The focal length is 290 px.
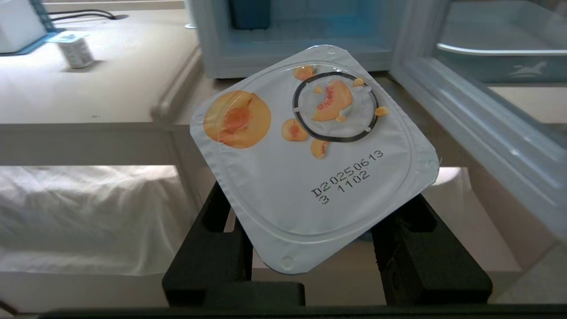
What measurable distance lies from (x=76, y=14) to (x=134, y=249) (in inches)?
30.63

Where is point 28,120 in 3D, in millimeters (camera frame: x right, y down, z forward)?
(-429, -65, 478)

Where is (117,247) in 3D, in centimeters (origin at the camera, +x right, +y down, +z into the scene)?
(-48.2, 25.5, 82.4)

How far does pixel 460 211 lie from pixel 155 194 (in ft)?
2.692

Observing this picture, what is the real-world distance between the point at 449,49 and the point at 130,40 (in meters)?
0.768

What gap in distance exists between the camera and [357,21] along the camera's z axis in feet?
2.085

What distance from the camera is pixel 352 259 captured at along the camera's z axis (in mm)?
821

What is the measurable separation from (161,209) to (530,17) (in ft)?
3.506

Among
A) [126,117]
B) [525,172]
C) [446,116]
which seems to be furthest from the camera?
[126,117]

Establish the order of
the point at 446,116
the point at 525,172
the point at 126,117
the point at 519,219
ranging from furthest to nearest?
the point at 519,219
the point at 126,117
the point at 446,116
the point at 525,172

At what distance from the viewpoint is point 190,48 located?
70.9cm

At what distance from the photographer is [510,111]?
0.333 metres

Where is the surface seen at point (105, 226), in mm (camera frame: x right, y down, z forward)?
(-508, 190, 808)

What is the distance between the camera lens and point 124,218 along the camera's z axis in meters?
0.791

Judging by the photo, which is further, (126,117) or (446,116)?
(126,117)

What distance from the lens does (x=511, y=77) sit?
536 mm

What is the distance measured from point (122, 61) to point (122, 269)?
0.574 meters

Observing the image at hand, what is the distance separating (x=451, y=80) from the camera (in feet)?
1.318

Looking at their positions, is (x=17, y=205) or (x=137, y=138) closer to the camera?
(x=137, y=138)

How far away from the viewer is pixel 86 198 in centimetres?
79.0

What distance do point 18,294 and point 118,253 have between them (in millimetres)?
488

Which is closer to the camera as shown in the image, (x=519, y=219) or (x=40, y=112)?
(x=40, y=112)

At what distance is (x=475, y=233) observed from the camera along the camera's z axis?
0.876 m
